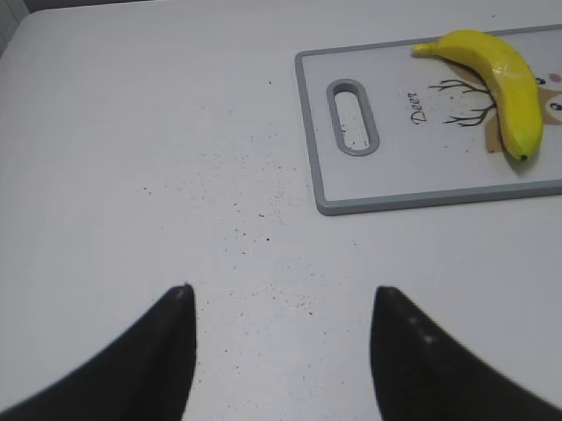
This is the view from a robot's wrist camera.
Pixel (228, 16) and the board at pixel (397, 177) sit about 33.1 cm from each other.
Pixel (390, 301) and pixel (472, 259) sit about 29.3 cm from each other.
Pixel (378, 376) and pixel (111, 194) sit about 37.3 cm from each other.
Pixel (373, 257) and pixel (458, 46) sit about 25.4 cm from each other.
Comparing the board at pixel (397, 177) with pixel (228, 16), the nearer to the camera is the board at pixel (397, 177).
